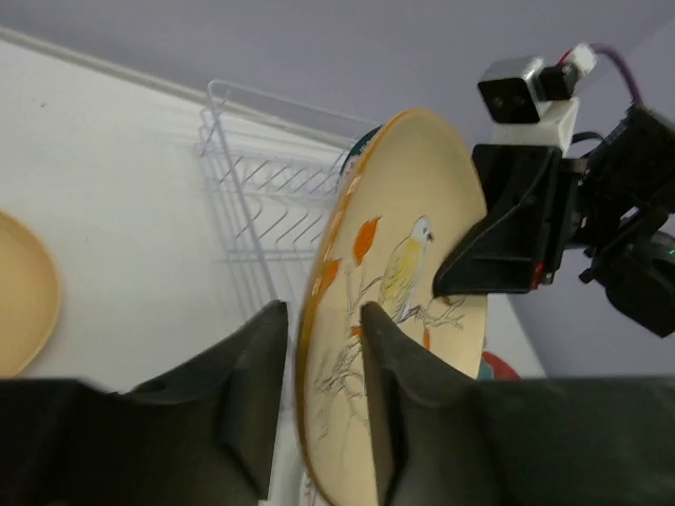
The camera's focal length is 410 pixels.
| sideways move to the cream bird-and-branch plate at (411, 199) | 0.042 metres to the right |
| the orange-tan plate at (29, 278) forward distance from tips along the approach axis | 0.138 metres |
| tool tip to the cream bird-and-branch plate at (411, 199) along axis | 0.072 metres |
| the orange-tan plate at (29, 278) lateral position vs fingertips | 0.275 metres to the left |
